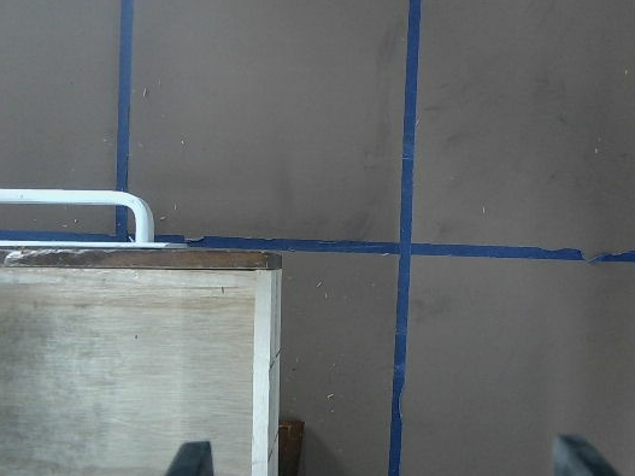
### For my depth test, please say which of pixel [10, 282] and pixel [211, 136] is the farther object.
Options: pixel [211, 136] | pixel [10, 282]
pixel [211, 136]

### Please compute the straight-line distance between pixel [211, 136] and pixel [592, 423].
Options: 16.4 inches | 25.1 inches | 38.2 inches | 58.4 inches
16.4 inches

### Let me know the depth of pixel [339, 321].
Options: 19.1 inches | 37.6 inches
19.1 inches

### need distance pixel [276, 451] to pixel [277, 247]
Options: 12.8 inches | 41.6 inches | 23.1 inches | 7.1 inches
7.1 inches

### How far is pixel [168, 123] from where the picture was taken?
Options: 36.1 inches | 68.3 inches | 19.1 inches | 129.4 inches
19.1 inches

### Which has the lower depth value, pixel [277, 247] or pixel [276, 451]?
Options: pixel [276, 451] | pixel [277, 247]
pixel [276, 451]

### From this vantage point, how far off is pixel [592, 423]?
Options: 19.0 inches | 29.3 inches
19.0 inches

